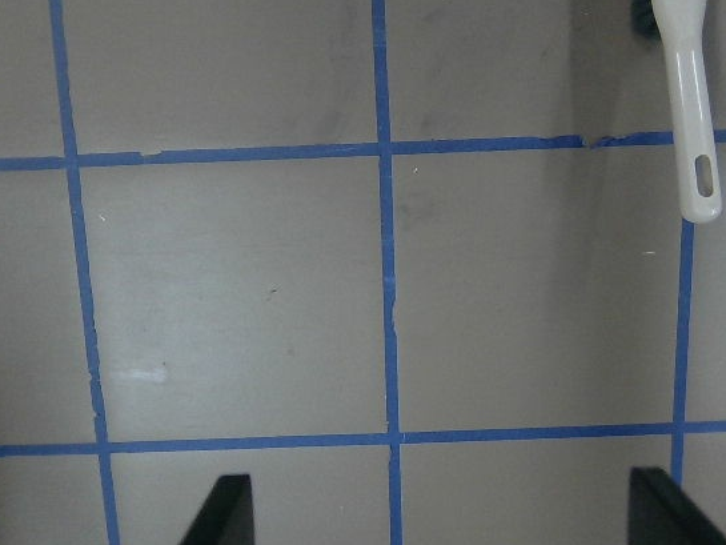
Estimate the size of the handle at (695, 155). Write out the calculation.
True size: about 12.1 cm
Edge pixels: (685, 42), (702, 221)
Size in pixels = sqrt((702 - 685)^2 + (221 - 42)^2) = 180 px
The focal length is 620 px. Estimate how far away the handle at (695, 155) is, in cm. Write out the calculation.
Distance from the camera = focal length * true size / size in pixels = 620 * 12.1 / 180 = 41.7 cm
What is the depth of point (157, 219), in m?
0.49
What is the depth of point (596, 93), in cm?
47.5
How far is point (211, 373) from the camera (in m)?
0.51
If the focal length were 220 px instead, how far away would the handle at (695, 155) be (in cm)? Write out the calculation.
Distance from the camera = focal length * true size / size in pixels = 220 * 12.1 / 180 = 14.8 cm
